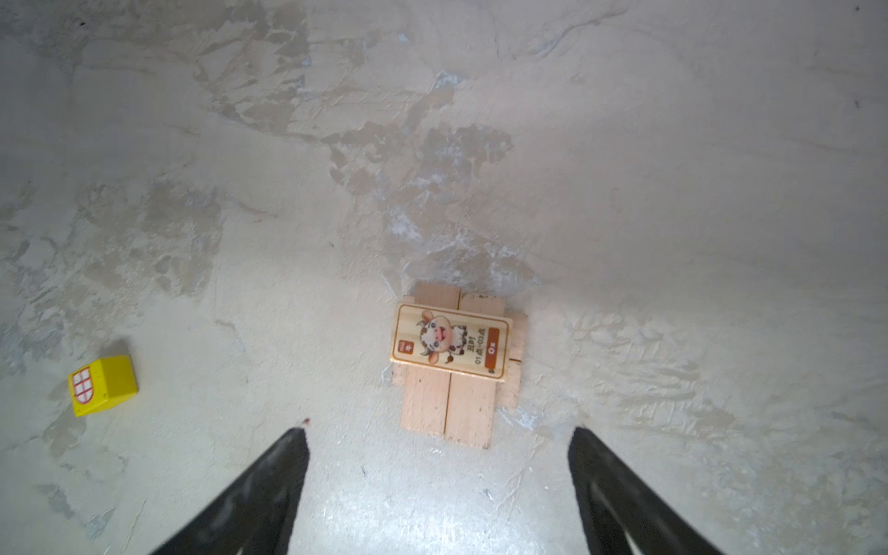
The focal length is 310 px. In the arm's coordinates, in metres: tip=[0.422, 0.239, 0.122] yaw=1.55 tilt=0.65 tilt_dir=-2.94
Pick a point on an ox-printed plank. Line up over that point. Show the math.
Ox-printed plank: pixel (449, 338)
Where the gripper would land: (458, 398)
Error right in the picture ≈ -0.003 m
Error up in the picture ≈ 0.030 m
Picture right, in the arm's axes = (cos(yaw), sin(yaw)) = (cos(1.55), sin(1.55)) = (0.021, 1.000)
Picture up, in the arm's axes = (-sin(yaw), cos(yaw)) = (-1.000, 0.021)
Move = error right * picture right + error up * picture up = -0.003 * (0.021, 1.000) + 0.030 * (-1.000, 0.021) = (-0.030, -0.002) m
Goal = tip + move = (0.422, 0.239) + (-0.030, -0.002) = (0.392, 0.237) m
Length of the move = sqrt((-0.030)^2 + (-0.002)^2) = 0.030 m
Lined up already (within 0.02 m)? 0.030 >= 0.02, so no
